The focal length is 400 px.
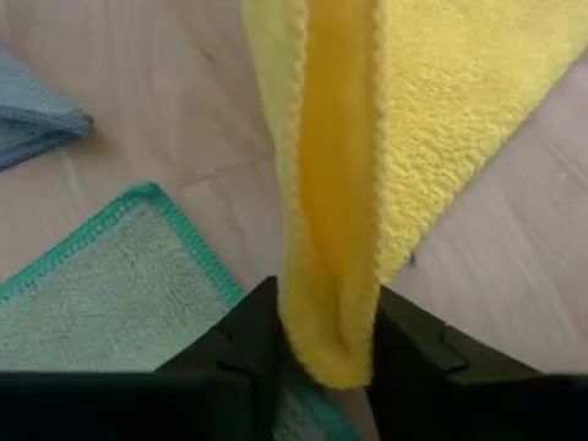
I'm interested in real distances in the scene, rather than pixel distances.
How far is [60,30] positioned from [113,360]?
126 millimetres

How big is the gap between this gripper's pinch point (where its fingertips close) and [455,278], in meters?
0.041

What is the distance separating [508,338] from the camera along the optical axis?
109mm

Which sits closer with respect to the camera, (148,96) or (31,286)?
(31,286)

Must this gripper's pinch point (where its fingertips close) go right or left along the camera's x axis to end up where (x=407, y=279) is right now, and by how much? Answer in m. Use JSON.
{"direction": "right", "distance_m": 0.028}

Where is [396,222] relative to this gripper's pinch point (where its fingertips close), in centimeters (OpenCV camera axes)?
(2.4, -1.9, 0.4)

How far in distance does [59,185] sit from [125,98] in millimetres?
38

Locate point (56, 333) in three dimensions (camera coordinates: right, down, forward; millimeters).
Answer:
(-67, 32, 108)

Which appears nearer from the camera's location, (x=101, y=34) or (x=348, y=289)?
(x=348, y=289)

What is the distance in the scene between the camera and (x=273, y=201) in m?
0.123

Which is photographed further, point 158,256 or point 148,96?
point 148,96

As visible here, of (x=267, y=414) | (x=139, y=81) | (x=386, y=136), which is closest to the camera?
(x=267, y=414)

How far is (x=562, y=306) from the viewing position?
0.112 m

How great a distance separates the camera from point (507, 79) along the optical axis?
12.8cm

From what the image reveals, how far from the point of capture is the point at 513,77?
128 mm

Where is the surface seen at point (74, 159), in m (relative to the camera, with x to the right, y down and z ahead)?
(-0.074, -0.020, 0.129)

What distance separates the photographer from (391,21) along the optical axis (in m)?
0.134

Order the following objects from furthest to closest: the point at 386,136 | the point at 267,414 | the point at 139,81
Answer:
1. the point at 139,81
2. the point at 386,136
3. the point at 267,414

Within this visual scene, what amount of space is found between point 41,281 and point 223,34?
0.104 m

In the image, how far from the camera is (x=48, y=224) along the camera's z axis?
122 millimetres

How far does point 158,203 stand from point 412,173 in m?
0.077

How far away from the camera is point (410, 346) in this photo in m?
0.068

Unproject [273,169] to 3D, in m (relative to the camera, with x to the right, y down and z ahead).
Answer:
(-0.007, -0.016, 0.127)

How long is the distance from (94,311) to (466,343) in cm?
9.6

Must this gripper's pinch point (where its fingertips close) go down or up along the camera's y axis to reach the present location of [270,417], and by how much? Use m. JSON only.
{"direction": "down", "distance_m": 0.019}

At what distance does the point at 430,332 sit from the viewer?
2.82 inches

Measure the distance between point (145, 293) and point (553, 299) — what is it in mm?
115
